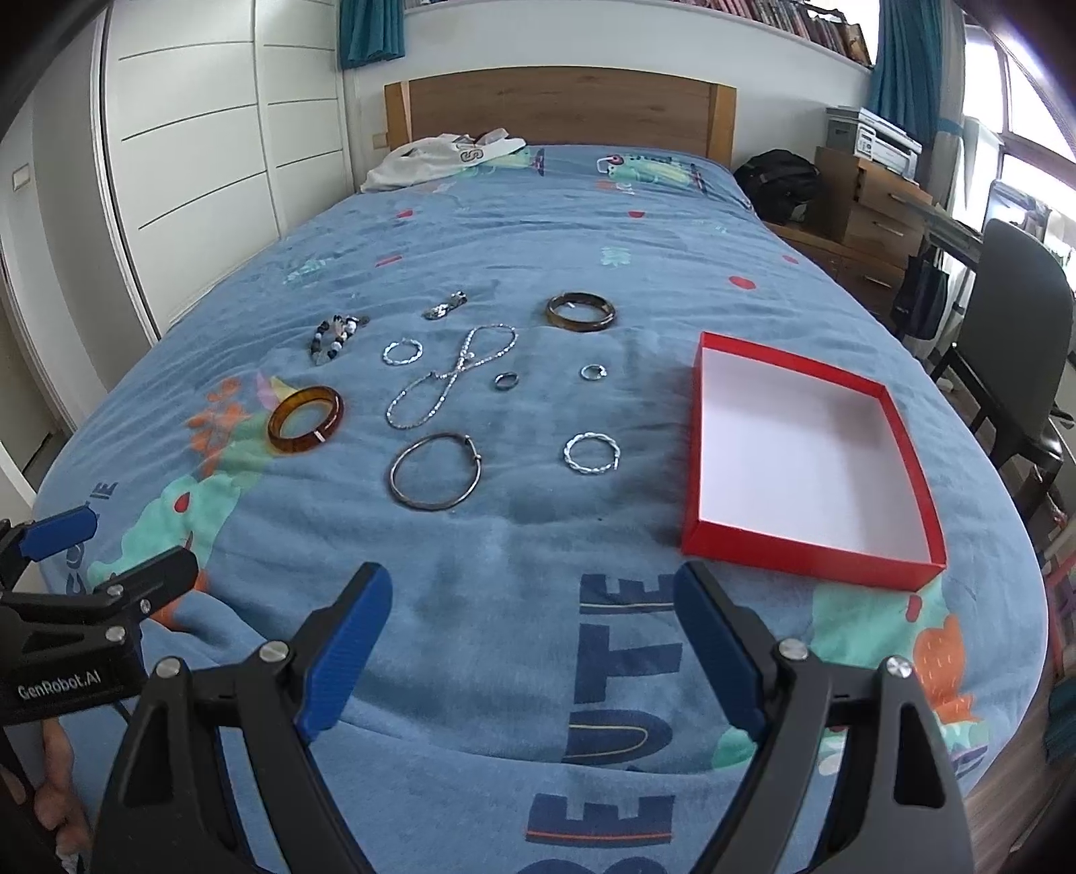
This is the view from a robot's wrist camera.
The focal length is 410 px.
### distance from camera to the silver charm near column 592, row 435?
~30.0 centimeters.

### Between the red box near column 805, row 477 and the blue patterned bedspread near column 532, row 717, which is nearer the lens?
The blue patterned bedspread.

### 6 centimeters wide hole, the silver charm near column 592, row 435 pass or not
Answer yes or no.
Yes.

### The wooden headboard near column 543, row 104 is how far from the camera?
~129.6 centimeters.

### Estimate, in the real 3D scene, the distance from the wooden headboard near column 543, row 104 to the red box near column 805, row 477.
~183.0 centimeters.

